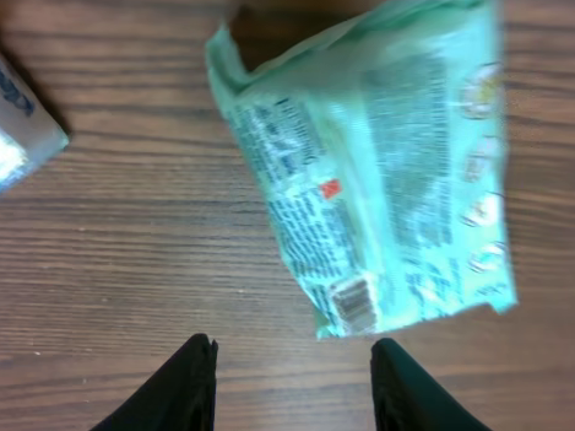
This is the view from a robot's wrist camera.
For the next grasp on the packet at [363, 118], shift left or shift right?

right

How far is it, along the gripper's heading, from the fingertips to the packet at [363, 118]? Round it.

approx. 3 centimetres

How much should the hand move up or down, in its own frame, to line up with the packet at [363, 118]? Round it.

5 centimetres up

